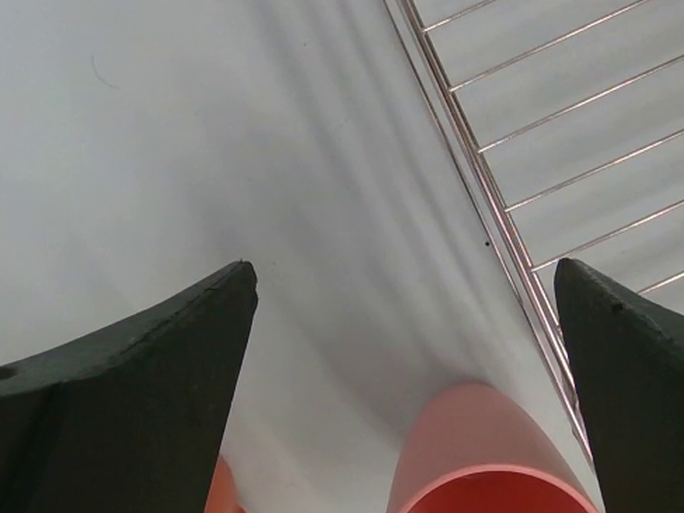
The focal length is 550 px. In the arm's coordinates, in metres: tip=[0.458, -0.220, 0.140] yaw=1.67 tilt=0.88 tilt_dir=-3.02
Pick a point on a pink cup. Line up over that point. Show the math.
Pink cup: pixel (466, 442)
Spot straight below the gripper: (413, 243)
Offset right in the image ≈ 0.021 m
Offset up in the image ≈ -0.064 m
Image right, in the arm's axes = (cos(yaw), sin(yaw)) = (cos(1.67), sin(1.67)) = (-0.099, 0.995)
Image up, in the arm's axes = (-sin(yaw), cos(yaw)) = (-0.995, -0.099)
Move = offset right × image right + offset up × image up = 0.021 × (-0.099, 0.995) + (-0.064) × (-0.995, -0.099) = (0.062, 0.027) m
Goal = tip + move = (0.458, -0.220) + (0.062, 0.027) = (0.520, -0.193) m
Length of the move = √(0.062² + 0.027²) = 0.068 m
Lined up already (within 0.02 m)? 0.068 ≥ 0.02, so no
